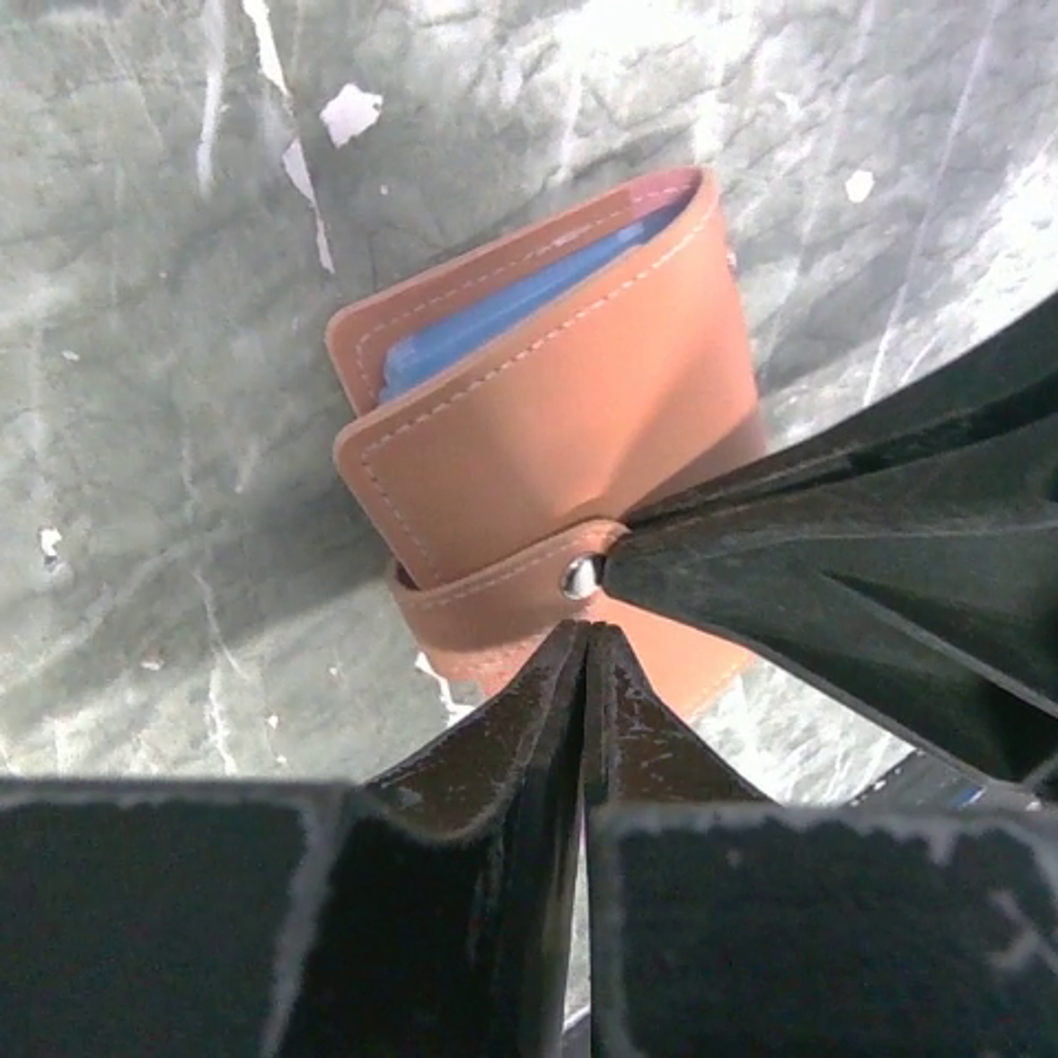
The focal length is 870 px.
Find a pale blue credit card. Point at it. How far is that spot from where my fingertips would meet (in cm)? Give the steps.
Where the fingertips would meet: at (631, 643), depth ~ 14.9 cm
Pale blue credit card: at (501, 311), depth ~ 13.6 cm
Forward = object depth - fingertip depth = 13.6 - 14.9 = -1.3 cm
Right of the fingertips ~ -2.1 cm
Down from the fingertips ~ -5.4 cm
Straight-line distance = sqrt(forward**2 + right**2 + down**2) = sqrt((-1.3)**2 + (-2.1)**2 + (-5.4)**2) = 5.9 cm
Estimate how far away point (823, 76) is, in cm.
16.7
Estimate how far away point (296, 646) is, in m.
0.151
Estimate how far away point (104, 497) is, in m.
0.122
